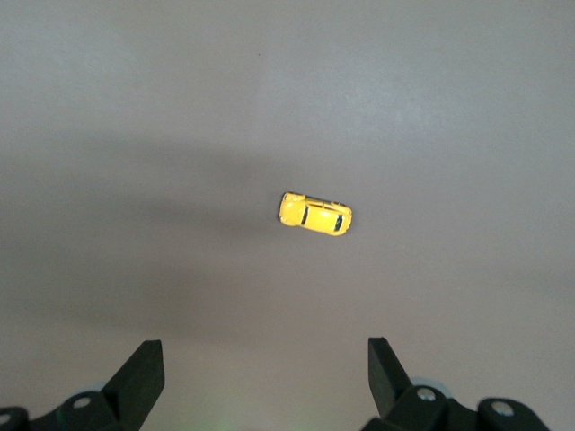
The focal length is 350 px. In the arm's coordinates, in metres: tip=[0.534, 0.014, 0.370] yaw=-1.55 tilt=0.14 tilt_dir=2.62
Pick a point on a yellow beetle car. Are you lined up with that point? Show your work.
Yellow beetle car: pixel (310, 213)
Spot straight below the gripper: (297, 202)
Error right in the image ≈ 0.019 m
Error up in the image ≈ -0.013 m
Image right, in the arm's axes = (cos(yaw), sin(yaw)) = (cos(-1.55), sin(-1.55)) = (0.021, -1.000)
Image up, in the arm's axes = (-sin(yaw), cos(yaw)) = (1.000, 0.021)
Move = error right · image right + error up · image up = 0.019 · (0.021, -1.000) + (-0.013) · (1.000, 0.021) = (-0.013, -0.019) m
Target = tip + move = (0.534, 0.014) + (-0.013, -0.019) = (0.521, -0.005) m
Length of the move = √((-0.013)² + (-0.019)²) = 0.023 m
Lined up (within 0.02 m)? 0.023 ≥ 0.02, so no
